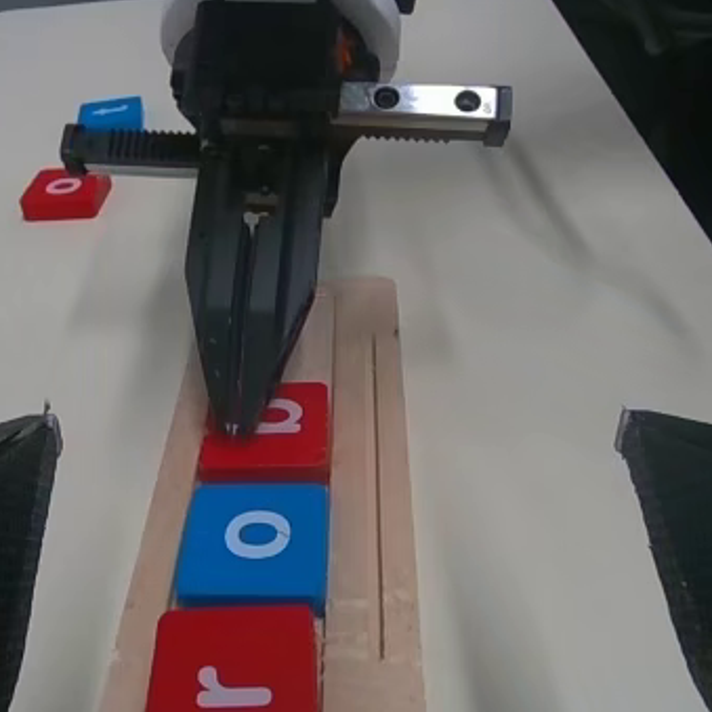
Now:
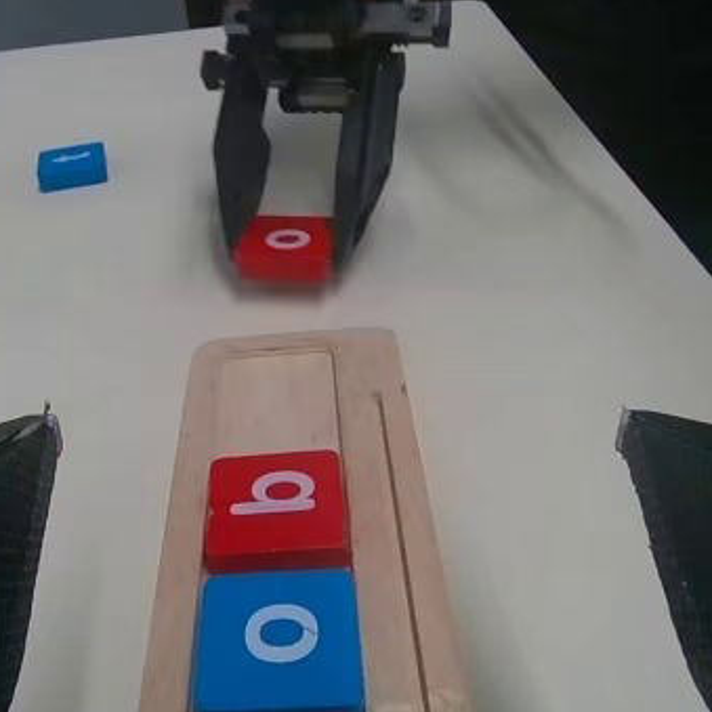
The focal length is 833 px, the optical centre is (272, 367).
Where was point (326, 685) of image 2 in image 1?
[292, 579]
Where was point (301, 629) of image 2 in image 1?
[275, 531]
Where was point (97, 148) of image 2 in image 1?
[135, 102]
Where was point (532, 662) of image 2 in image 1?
[484, 575]
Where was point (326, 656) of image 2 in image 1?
[295, 555]
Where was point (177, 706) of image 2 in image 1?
[162, 593]
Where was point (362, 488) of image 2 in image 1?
[346, 418]
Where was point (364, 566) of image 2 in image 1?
[340, 484]
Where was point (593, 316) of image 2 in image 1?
[589, 274]
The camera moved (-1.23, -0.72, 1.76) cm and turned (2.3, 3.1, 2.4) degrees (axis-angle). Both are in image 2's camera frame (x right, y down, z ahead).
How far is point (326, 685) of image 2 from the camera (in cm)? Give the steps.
Match in image 1: (292, 579)
Lens distortion: small
Corrected for the turn = (292, 579) rotated by (-2.3, -3.1, -2.4) degrees = (257, 615)
Parallax in y = 615 - 685 = -70 px
Pixels from centre = 615 - 367 = 248 px
Depth = (focal length * move down - pixels from centre * move ahead) / parallax = (833 * (-0.72) - 248 * 1.76) / (-70) = (-599.76 - 436.48) / (-70) = -1036.24 / (-70) = 14.8 cm
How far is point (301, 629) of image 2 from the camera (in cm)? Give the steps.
Match in image 1: (275, 531)
Lens distortion: small
Corrected for the turn = (275, 531) rotated by (-2.3, -3.1, -2.4) degrees = (237, 567)
Parallax in x = 237 - 301 = -64 px
Pixels from centre = 237 - 272 = -35 px
Depth = (focal length * move right - pixels from centre * move ahead) / parallax = (833 * (-1.23) - (-35) * 1.76) / (-64) = (-1024.59 - (-61.6)) / (-64) = -962.99 / (-64) = 15.0 cm
